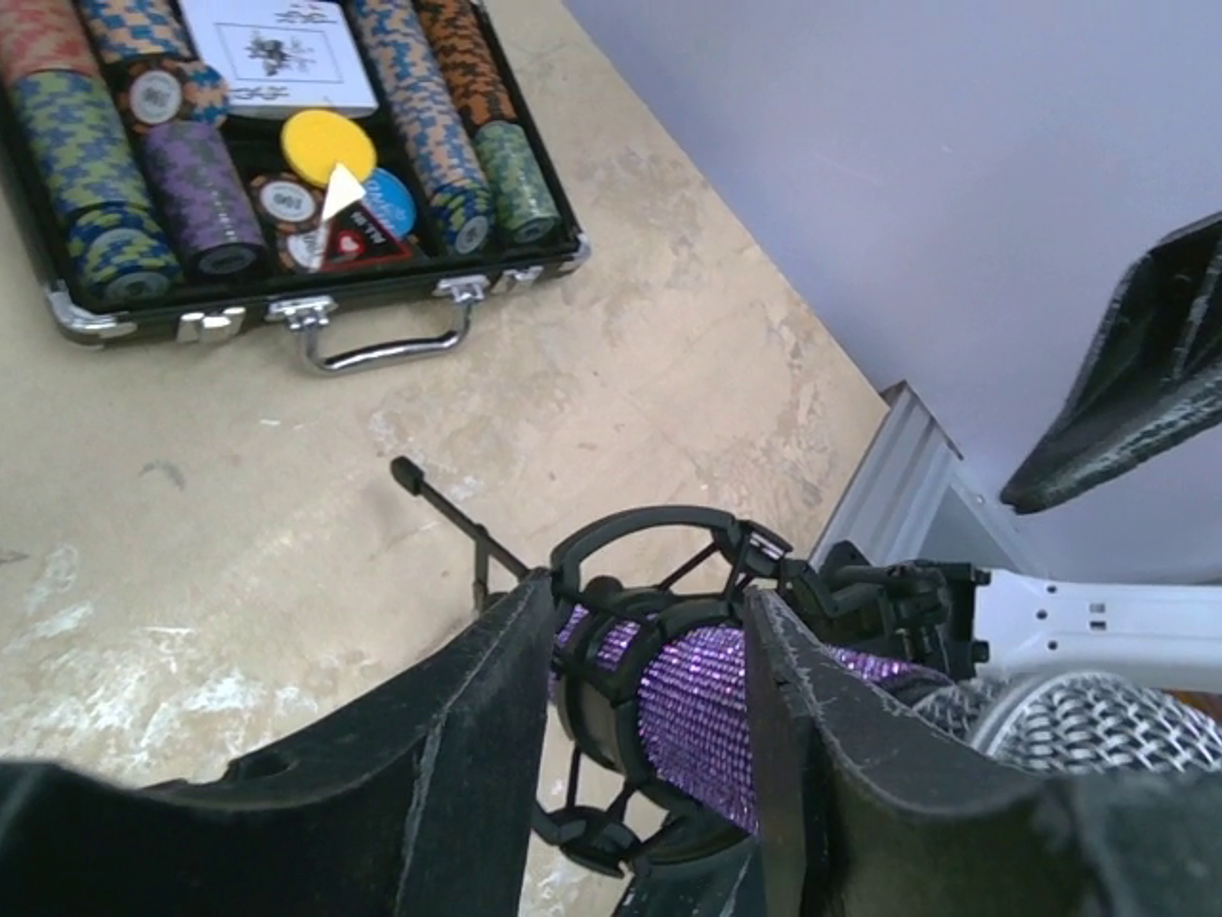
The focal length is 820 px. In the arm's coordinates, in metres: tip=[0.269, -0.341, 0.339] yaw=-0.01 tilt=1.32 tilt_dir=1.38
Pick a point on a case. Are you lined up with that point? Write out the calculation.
Case: at (203, 314)
Going straight down, the gripper lands at: (275, 742)
Error right in the picture ≈ -0.077 m
Error up in the picture ≈ 0.189 m
Picture right, in the arm's axes = (cos(yaw), sin(yaw)) = (cos(-0.01), sin(-0.01)) = (1.000, -0.010)
Picture up, in the arm's axes = (-sin(yaw), cos(yaw)) = (0.010, 1.000)
Move = error right * picture right + error up * picture up = -0.077 * (1.000, -0.010) + 0.189 * (0.010, 1.000) = (-0.075, 0.190) m
Target = tip + move = (0.269, -0.341) + (-0.075, 0.190) = (0.194, -0.151) m
Length of the move = sqrt((-0.075)^2 + 0.190^2) = 0.204 m
Lined up (within 0.02 m)? 0.204 >= 0.02, so no
